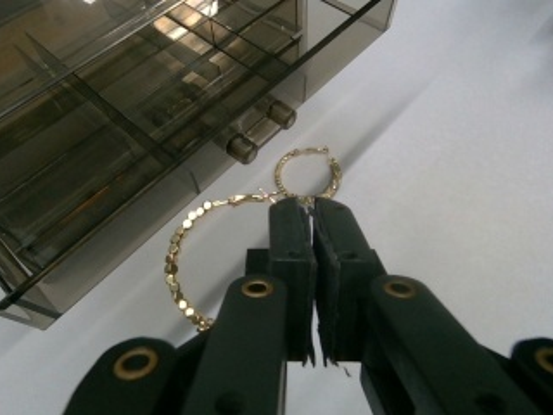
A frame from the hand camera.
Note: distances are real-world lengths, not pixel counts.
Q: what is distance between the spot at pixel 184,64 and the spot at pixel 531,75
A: Straight line: 26.2 cm.
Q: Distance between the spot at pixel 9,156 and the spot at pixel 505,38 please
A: 36.1 cm or so.
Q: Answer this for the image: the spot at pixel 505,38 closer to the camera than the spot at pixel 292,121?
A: no
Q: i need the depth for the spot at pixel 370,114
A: I'd estimate 27.6 cm.
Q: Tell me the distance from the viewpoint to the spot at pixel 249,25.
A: Roughly 22.3 cm from the viewpoint.
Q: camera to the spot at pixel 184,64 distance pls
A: It's roughly 20.4 cm from the lens.
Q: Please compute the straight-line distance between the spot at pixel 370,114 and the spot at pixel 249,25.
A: About 10.8 cm, straight-line.
